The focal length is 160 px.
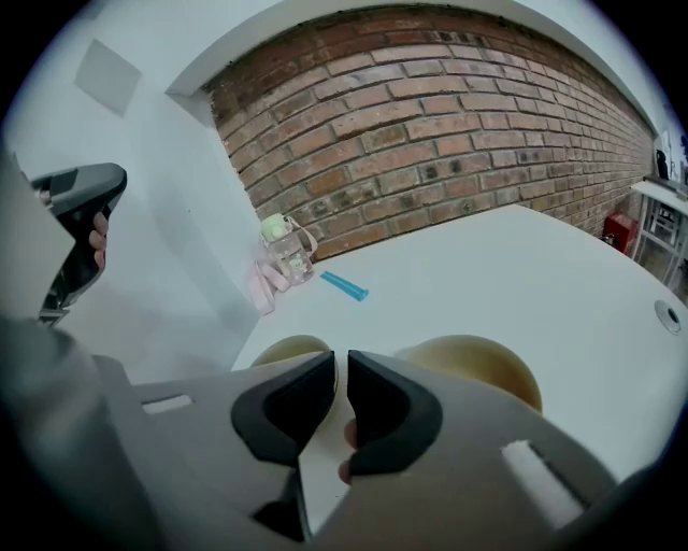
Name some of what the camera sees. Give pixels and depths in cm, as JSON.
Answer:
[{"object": "teal stick", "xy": [345, 284], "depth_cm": 33.1}, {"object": "pale green cap", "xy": [275, 226], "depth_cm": 34.9}]

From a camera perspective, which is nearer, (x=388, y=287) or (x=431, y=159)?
(x=388, y=287)

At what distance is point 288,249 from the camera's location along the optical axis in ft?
1.25

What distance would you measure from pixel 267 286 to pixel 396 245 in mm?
348

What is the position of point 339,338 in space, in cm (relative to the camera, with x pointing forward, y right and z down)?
(22.9, -0.6, 9.8)

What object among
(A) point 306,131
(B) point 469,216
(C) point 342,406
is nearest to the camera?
(C) point 342,406

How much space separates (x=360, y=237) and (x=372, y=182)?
0.514 feet

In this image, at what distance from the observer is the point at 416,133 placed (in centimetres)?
32.0

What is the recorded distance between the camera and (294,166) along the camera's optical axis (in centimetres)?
38.0

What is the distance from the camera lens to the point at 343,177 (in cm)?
39.0

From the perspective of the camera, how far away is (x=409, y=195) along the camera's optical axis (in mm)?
401

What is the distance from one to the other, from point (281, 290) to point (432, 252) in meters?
0.38

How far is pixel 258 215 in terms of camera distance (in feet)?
1.48

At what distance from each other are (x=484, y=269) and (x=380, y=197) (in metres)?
0.31

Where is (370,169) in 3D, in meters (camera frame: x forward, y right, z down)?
(0.376, 0.070, -0.266)

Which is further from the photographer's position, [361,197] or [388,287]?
[361,197]

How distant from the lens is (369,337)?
211mm

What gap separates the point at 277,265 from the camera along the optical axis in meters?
0.41
